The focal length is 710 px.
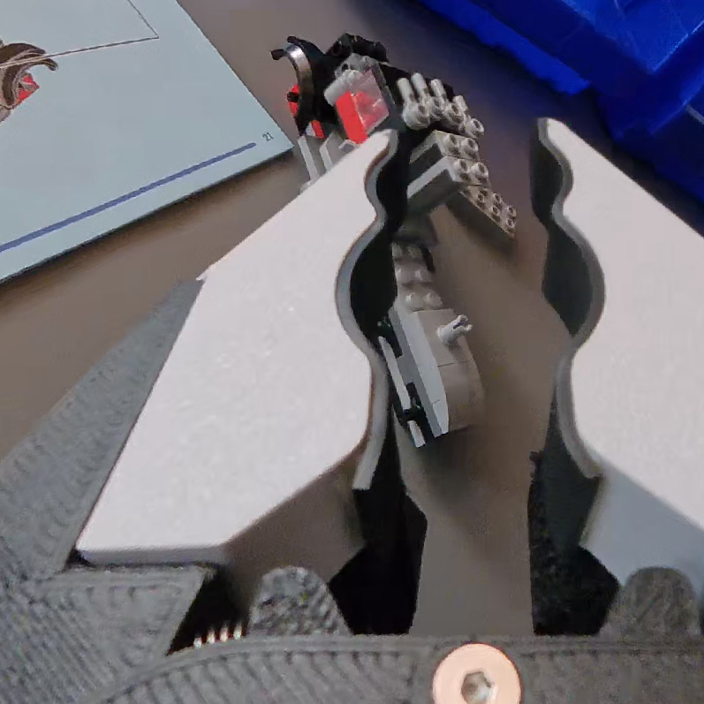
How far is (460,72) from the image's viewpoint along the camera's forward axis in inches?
12.37

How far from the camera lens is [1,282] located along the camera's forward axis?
152 mm

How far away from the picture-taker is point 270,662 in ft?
0.195

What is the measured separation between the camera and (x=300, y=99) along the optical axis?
8.15 inches

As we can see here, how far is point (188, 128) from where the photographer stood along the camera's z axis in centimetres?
19.5

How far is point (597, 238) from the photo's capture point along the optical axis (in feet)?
0.313

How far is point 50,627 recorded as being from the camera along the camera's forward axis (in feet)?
0.225

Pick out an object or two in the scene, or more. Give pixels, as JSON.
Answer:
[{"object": "half-built model", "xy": [415, 191]}]
